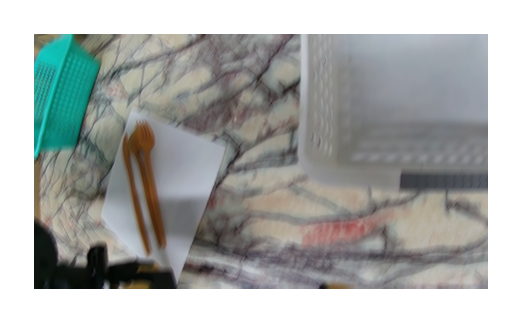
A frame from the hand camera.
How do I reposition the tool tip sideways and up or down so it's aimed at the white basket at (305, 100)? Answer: right by 4.0 centimeters / up by 3.6 centimeters
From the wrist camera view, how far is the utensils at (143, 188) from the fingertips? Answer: 29.4 centimeters
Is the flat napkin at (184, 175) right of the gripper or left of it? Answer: left
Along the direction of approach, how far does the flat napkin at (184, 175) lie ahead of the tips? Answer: 20.7 centimeters
